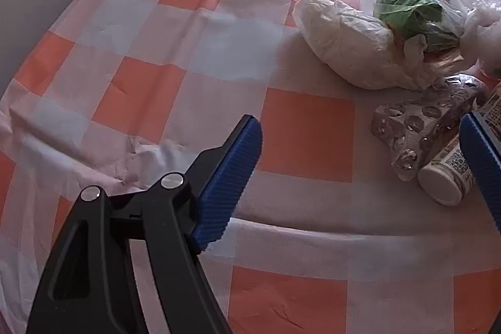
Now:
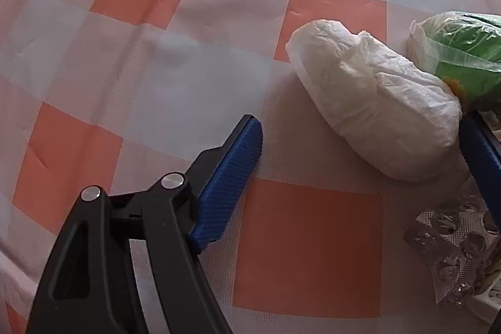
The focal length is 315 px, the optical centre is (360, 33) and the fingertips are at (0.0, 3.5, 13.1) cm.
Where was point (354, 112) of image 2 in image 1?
[329, 42]
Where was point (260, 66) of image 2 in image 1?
[276, 29]
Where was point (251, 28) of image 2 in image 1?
[269, 9]
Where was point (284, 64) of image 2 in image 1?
[292, 28]
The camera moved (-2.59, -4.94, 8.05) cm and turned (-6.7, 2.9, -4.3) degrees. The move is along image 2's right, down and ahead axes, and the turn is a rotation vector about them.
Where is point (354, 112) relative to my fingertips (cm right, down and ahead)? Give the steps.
Same point in image 1: (329, 42)
Lens distortion: small
Without the rotation = (329, 42) rotated by (6.7, -2.9, 4.3) degrees = (313, 2)
Disparity in y = 2 − 112 = -110 px
Pixels from centre = 2 − 33 = -31 px
Depth = (focal length × move down − pixels from centre × move ahead) ÷ disparity = (315 × (-4.94) − (-31) × 8.05) ÷ (-110) = (-1556.1 − (-249.55)) ÷ (-110) = -1306.55 ÷ (-110) = 11.9 cm
Right of the camera = (x − centre x) × depth ÷ focal length = (354 − 360) × 11.9 ÷ 315 = -0.2 cm
Down from the camera = (y − centre y) × depth ÷ focal length = (112 − 33) × 11.9 ÷ 315 = 3.0 cm
Offset = (right, down, depth) − fingertips = (-0.2, 3.0, 11.9) − (0.0, 3.5, 13.1) = (-0.2, -0.5, -1.2) cm
Between the fingers? yes
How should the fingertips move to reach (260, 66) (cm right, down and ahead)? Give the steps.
Same point in image 1: (276, 29)
Lens distortion: small
Without the rotation = (276, 29) rotated by (6.7, -2.9, 4.3) degrees = (260, -15)
Disparity in y = -15 − 66 = -81 px
Pixels from centre = -15 − 33 = -48 px
Depth = (focal length × move down − pixels from centre × move ahead) ÷ disparity = (315 × (-4.94) − (-48) × 8.05) ÷ (-81) = (-1556.1 − (-386.4)) ÷ (-81) = -1169.7 ÷ (-81) = 14.4 cm
Right of the camera ≈ -4.8 cm
Down from the camera ≈ 1.6 cm
Offset = (right, down, depth) − fingertips = (-4.8, 1.6, 14.4) − (0.0, 3.5, 13.1) = (-4.8, -1.9, 1.3) cm
Between the fingers? no
